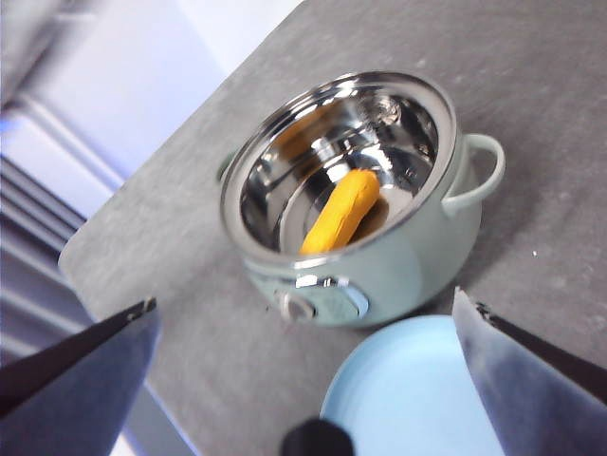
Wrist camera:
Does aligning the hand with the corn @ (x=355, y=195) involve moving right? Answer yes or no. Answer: Yes
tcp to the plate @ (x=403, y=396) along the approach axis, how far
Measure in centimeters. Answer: About 17.7cm, forward only.
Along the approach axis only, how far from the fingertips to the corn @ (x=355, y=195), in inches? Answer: Close to 11.7in.
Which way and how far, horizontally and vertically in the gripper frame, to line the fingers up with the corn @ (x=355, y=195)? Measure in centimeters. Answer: Move the gripper 4.5cm to the right and 5.4cm down.
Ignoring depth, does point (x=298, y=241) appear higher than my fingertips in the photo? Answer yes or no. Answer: Yes.
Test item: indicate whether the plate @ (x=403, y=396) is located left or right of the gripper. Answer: I'm going with right.
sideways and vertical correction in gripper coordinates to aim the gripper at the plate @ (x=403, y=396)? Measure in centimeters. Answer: It's 8.0cm to the right and 19.8cm down.
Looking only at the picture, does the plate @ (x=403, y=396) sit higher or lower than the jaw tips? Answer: The plate @ (x=403, y=396) is lower in the picture.
